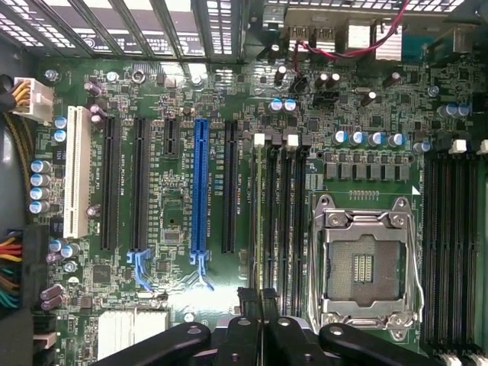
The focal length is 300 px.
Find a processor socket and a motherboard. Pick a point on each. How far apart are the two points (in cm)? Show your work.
Processor socket: pixel (363, 281), depth ~ 21.4 cm
Motherboard: pixel (187, 232), depth ~ 21.3 cm
Offset across the image ~ 13.1 cm
Depth offset = 21.4 - 21.3 = 0.1 cm
Distance = sqrt(offset across the image**2 + depth offset**2) = sqrt(13.1**2 + 0.1**2) = 13.1 cm
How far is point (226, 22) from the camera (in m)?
0.163
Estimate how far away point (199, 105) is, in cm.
21.5
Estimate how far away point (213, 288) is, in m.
0.198
